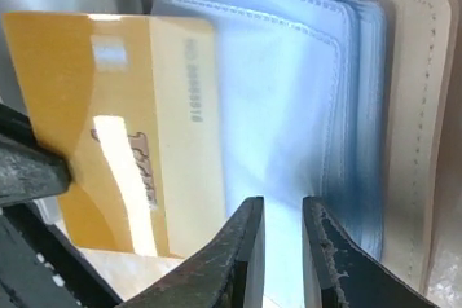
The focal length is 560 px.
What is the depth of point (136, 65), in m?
0.146
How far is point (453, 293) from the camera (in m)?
0.138
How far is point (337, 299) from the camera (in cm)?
8.1
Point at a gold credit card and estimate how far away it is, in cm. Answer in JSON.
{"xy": [114, 69], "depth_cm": 14.6}
